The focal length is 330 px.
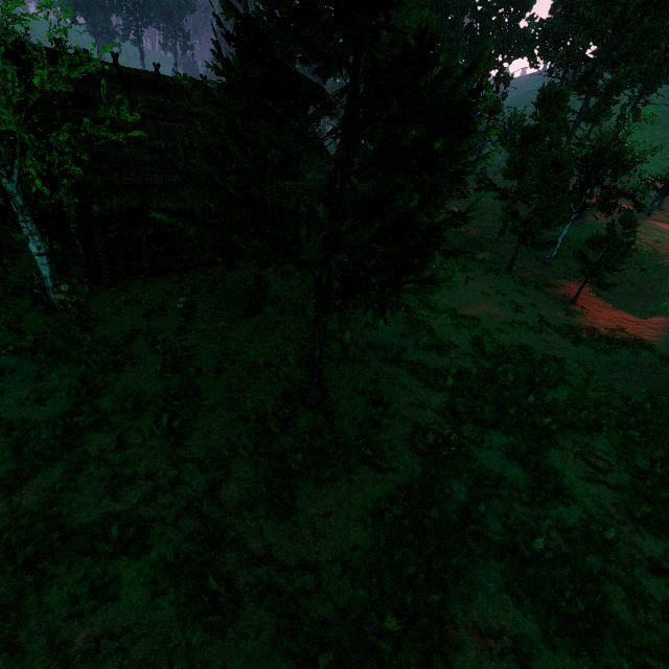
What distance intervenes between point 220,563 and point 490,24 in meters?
72.9

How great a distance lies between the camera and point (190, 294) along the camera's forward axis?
48.5ft

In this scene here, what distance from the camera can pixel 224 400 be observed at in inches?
386

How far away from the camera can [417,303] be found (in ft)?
62.0

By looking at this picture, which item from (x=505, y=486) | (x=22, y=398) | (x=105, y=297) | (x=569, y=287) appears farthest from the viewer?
(x=569, y=287)

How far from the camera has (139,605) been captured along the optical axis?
569 centimetres

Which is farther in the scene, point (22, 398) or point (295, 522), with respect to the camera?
point (22, 398)

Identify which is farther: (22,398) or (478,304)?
(478,304)

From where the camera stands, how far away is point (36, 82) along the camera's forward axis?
7.70 m

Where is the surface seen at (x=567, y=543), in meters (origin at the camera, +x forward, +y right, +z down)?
(7.45, 5.18, 4.64)

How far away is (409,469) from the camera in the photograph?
8398mm

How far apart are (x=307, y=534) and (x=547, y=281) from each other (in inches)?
1079

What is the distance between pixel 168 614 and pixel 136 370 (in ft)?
22.9

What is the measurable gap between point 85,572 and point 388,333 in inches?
488

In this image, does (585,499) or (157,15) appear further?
(157,15)

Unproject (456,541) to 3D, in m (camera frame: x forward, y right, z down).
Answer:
(7.09, 2.58, 4.40)

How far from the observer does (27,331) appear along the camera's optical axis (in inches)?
418

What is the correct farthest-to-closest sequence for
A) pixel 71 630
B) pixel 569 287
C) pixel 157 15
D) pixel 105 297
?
pixel 157 15
pixel 569 287
pixel 105 297
pixel 71 630

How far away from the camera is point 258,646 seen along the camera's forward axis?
547 cm

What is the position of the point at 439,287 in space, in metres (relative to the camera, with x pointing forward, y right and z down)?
(6.29, 1.98, -0.87)

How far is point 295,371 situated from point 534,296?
65.6 ft

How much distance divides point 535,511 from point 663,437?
6788 millimetres

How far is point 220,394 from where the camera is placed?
32.9ft
